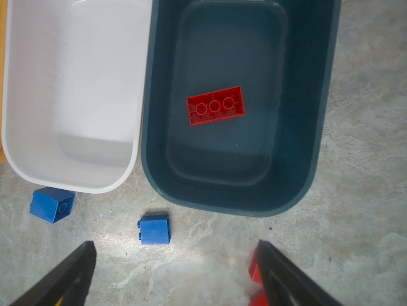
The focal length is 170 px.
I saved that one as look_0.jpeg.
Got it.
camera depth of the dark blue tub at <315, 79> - 18 cm.
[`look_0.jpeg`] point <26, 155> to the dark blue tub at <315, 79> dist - 32 cm.
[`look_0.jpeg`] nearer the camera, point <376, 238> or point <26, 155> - Point <26, 155>.
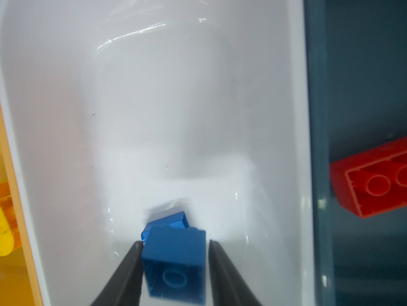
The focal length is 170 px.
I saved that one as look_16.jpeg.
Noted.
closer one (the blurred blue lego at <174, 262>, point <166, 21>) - The blurred blue lego at <174, 262>.
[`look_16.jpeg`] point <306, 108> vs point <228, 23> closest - Point <306, 108>.
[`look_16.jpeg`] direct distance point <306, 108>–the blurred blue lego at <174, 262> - 8 cm.
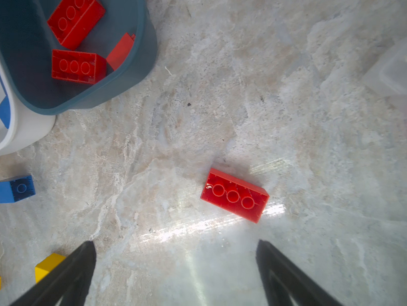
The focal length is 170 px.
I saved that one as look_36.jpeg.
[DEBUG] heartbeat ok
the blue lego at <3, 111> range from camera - 21 cm.
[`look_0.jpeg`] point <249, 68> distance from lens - 23 cm.
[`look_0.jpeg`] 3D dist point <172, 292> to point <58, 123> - 28 cm.
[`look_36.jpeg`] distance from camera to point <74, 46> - 19 cm.
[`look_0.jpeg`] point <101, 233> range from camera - 24 cm.
